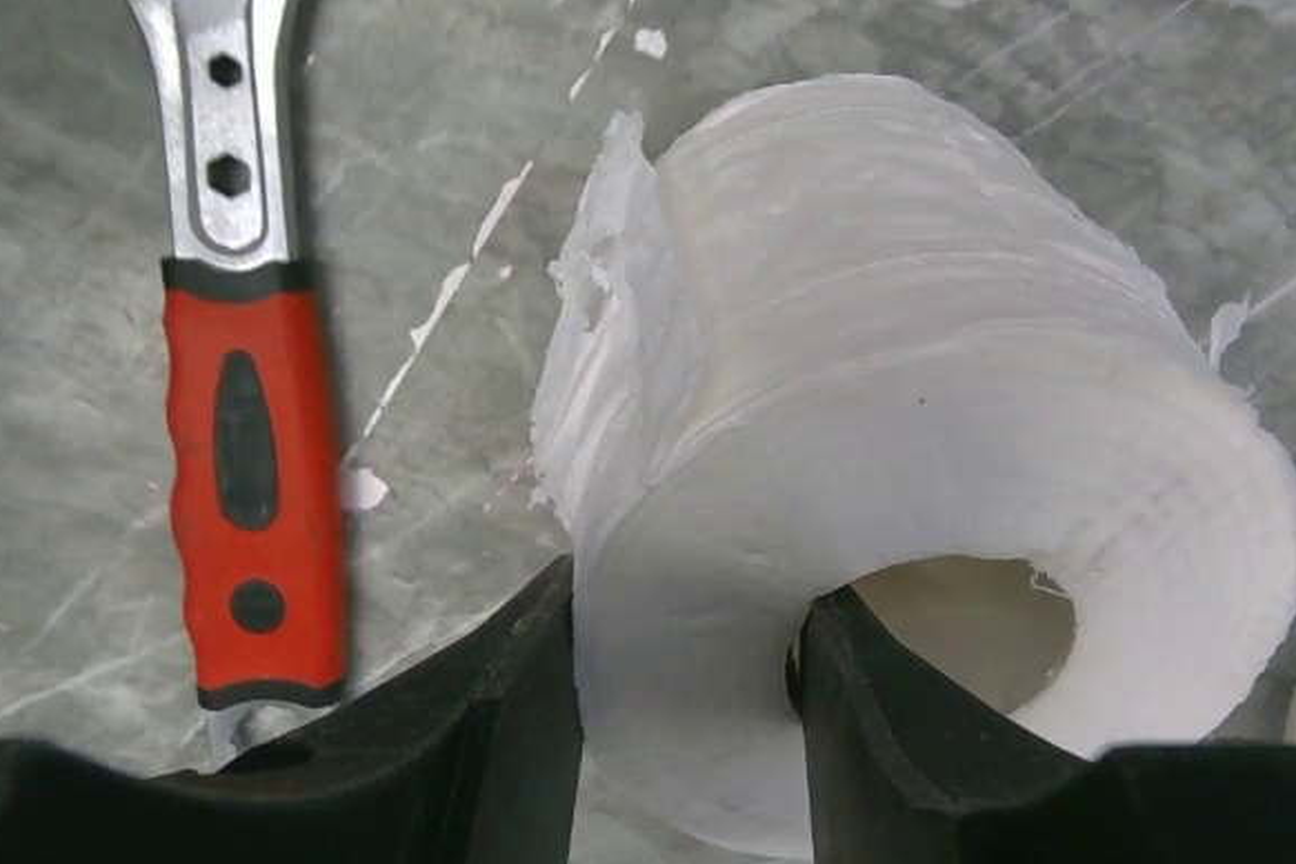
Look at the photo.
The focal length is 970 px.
After a horizontal flip of the picture, would the orange handle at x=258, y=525 sit further to the right or left than the white roll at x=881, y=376?
[A] right
[B] left
[A] right
If this were one lens of a stereo pair, which would show the smaller disparity between left and right images: the orange handle or the white roll?
[A] the white roll
[B] the orange handle
[B] the orange handle
Would a camera move just long enough to touch the orange handle be too short to touch the white roll?
[A] no
[B] yes
[A] no
To drag the orange handle away from the white roll, should I pull it leftward in the picture?
[A] no
[B] yes
[B] yes
If y coordinates were measured upward from the bottom edge of the photo, which of the orange handle or the white roll would have the smaller y?
[A] the white roll
[B] the orange handle
[B] the orange handle
